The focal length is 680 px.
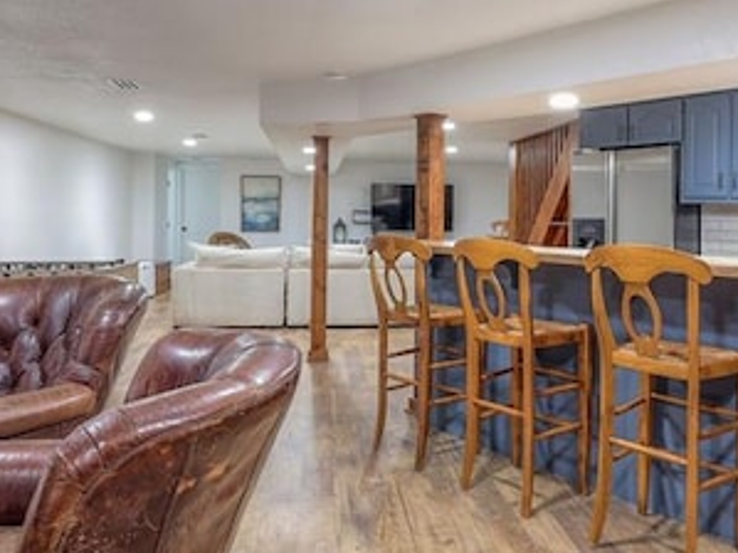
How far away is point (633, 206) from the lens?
181 inches

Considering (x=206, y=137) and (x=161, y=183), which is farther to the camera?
(x=161, y=183)

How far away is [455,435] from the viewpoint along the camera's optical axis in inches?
151

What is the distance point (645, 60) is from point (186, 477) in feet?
8.91

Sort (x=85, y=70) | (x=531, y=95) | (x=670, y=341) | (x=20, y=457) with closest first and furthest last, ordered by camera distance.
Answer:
(x=20, y=457), (x=670, y=341), (x=531, y=95), (x=85, y=70)

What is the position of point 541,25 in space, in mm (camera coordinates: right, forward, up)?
(872, 3255, 1260)

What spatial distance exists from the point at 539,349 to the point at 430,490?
0.79 meters

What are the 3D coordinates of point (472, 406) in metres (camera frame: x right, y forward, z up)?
(0.48, 3.09, -0.56)

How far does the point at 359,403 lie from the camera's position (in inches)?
177

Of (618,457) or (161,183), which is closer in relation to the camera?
(618,457)

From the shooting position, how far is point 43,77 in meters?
4.75

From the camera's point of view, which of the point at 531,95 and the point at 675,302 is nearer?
the point at 675,302

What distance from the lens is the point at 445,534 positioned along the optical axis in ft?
8.88

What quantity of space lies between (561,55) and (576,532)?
222 cm

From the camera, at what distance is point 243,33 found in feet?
11.5

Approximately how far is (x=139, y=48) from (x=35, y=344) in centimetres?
179

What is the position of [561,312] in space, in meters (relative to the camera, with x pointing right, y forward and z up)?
(0.92, 3.19, -0.16)

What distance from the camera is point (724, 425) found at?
238 centimetres

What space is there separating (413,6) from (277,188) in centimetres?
840

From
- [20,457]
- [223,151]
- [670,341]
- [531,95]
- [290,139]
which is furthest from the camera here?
[223,151]

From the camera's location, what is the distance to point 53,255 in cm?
789

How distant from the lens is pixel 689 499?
7.27 ft

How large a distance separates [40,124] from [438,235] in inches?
187
